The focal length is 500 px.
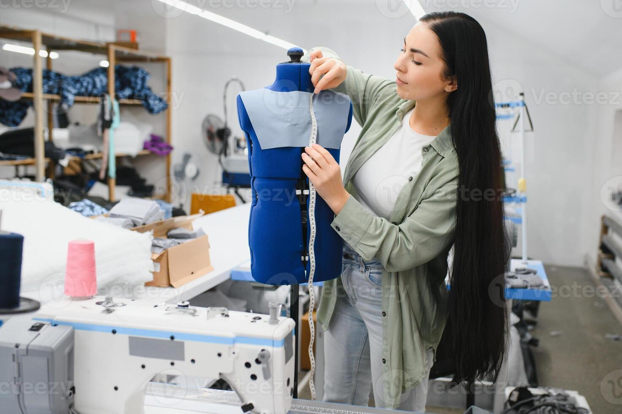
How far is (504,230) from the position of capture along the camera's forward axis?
1355 millimetres

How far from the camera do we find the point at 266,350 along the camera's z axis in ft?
3.24

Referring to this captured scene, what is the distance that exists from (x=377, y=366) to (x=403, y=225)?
0.41 meters

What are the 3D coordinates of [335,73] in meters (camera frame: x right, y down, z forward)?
(0.06, -0.34, 1.27)

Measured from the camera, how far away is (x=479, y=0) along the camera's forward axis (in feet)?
14.1

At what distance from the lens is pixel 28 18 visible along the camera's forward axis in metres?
5.00

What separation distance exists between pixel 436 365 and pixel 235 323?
1.61 m

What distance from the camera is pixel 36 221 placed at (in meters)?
1.61

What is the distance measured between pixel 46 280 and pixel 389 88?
1.16 metres

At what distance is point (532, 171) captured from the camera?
16.8 feet

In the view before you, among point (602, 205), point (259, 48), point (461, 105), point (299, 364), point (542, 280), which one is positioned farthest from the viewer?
point (259, 48)

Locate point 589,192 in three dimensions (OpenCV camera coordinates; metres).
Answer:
(2.82, -0.15, 5.00)

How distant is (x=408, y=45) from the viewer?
125cm

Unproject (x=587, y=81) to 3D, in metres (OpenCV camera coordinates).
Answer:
(2.68, -1.22, 4.80)

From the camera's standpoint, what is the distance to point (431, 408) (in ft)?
8.76

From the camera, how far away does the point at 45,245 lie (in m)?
1.54

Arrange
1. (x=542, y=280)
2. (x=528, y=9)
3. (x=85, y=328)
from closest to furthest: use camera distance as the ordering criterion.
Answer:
(x=85, y=328) → (x=542, y=280) → (x=528, y=9)

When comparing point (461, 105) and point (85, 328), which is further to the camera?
point (461, 105)

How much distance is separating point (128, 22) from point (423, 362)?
5.79 m

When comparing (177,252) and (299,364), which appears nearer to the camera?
(177,252)

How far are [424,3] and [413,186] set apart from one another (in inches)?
154

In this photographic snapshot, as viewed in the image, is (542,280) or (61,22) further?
(61,22)

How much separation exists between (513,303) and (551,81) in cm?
299
